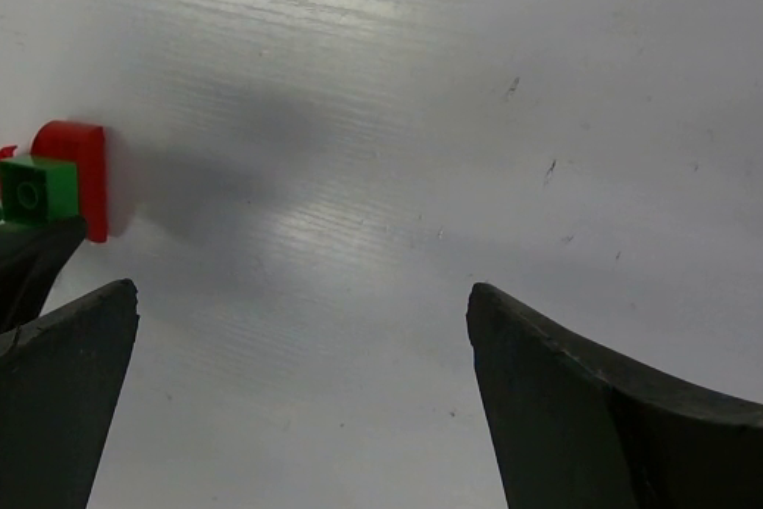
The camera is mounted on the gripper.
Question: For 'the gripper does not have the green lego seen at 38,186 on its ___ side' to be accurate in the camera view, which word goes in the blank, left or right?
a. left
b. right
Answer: b.

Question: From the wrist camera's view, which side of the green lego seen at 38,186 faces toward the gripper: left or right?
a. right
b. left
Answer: a.

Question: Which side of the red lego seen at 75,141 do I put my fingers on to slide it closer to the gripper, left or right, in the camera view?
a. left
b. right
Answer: a.

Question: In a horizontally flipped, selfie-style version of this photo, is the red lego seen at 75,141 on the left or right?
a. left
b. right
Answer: b.

